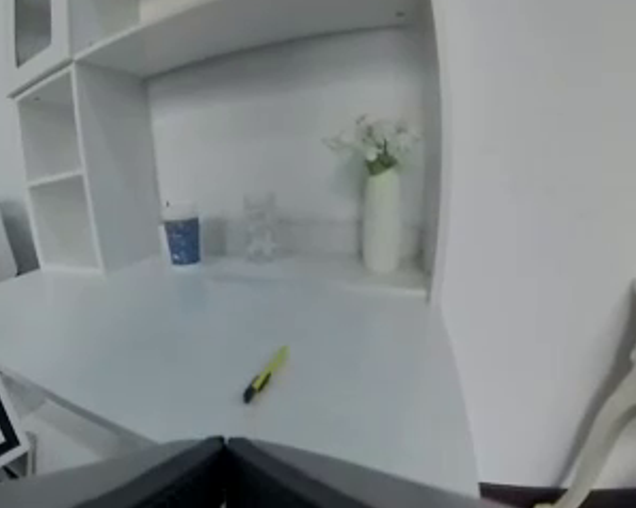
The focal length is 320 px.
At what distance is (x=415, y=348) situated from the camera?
1.249 feet

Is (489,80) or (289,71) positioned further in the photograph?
(289,71)

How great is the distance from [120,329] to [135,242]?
436 mm

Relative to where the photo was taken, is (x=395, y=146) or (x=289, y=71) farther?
(x=289, y=71)

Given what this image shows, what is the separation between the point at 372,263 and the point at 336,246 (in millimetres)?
152

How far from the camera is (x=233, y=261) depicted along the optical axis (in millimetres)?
708

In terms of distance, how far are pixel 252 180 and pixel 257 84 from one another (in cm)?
23.1

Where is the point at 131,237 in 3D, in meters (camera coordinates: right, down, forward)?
(-0.476, -0.049, 0.733)

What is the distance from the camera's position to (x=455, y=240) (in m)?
0.707

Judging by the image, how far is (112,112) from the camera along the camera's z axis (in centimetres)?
64.4

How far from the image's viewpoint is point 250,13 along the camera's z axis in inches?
20.26

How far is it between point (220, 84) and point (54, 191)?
1.869 feet

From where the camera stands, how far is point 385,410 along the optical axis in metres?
0.274

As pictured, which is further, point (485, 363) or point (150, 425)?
point (485, 363)

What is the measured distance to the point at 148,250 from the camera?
799mm

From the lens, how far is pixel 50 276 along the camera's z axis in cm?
62.6

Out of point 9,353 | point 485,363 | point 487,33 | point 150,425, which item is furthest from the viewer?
point 485,363

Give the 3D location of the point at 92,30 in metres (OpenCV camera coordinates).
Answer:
(-0.489, -0.549, 0.555)

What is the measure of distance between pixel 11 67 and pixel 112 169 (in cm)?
43.5

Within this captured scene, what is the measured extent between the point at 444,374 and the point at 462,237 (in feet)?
1.452

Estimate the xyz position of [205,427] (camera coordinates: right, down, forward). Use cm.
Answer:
(-8.9, 14.8, 23.5)

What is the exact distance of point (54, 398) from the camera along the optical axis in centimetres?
24.0

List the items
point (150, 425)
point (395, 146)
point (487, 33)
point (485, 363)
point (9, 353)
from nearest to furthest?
point (150, 425) < point (9, 353) < point (395, 146) < point (487, 33) < point (485, 363)
